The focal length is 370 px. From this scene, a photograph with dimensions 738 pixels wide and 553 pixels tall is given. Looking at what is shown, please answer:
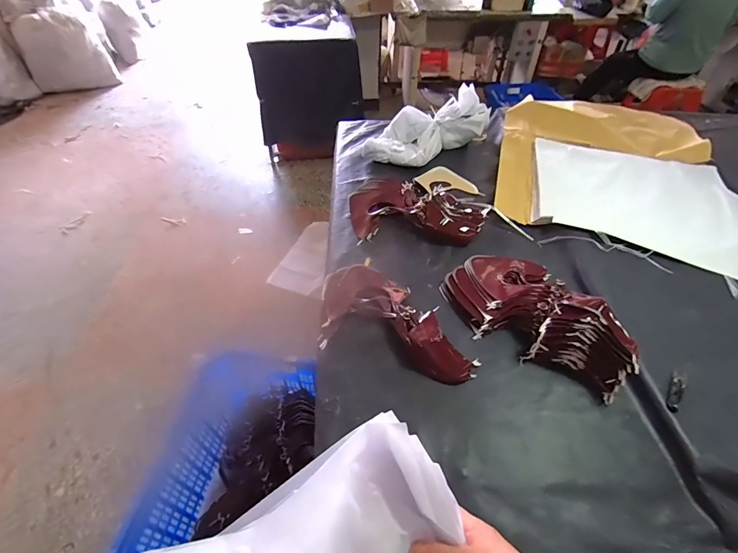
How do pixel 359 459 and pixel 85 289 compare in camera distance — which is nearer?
pixel 359 459

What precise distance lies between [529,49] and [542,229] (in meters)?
2.00

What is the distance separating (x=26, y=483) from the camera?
1.15 metres

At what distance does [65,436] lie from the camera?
1.25m

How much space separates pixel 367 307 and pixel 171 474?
718 mm

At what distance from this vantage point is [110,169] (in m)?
2.24

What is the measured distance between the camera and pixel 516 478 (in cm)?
56.1

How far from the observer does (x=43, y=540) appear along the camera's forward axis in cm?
106.4

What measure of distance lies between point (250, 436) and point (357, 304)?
0.64 metres

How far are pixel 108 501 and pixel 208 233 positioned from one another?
118.5cm

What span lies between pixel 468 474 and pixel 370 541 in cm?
20.9

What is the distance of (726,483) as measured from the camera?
52.9 cm

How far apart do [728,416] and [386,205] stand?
29.69 inches

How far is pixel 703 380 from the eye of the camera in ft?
2.07

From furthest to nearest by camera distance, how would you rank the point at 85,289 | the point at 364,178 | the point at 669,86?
the point at 669,86 → the point at 85,289 → the point at 364,178

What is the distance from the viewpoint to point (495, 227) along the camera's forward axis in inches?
36.03

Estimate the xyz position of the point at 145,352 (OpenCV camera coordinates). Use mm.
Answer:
(-873, 295, 1460)

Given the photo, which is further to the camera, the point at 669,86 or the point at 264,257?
the point at 669,86

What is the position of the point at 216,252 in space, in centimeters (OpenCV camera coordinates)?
(-74.1, -11.6, 182.1)

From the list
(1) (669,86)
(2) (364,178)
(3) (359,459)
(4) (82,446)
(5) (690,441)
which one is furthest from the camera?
(1) (669,86)

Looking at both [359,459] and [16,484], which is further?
[16,484]

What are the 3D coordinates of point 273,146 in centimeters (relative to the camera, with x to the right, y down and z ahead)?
(-58.2, -79.4, 228.5)

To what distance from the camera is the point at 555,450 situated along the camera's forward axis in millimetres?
592
